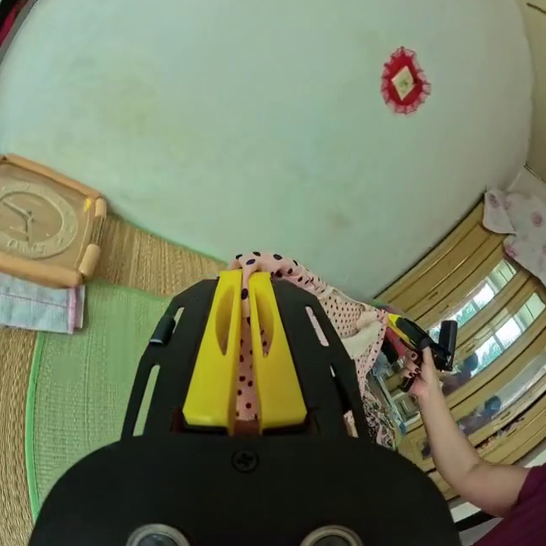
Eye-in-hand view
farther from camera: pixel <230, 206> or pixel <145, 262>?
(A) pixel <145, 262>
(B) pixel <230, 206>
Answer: B
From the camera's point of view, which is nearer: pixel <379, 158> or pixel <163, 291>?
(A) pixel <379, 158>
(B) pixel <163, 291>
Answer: B
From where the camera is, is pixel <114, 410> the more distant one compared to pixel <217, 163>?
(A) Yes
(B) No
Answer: B
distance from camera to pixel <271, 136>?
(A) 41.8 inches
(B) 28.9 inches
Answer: A
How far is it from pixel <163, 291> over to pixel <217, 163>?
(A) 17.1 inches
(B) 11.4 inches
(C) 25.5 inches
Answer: C
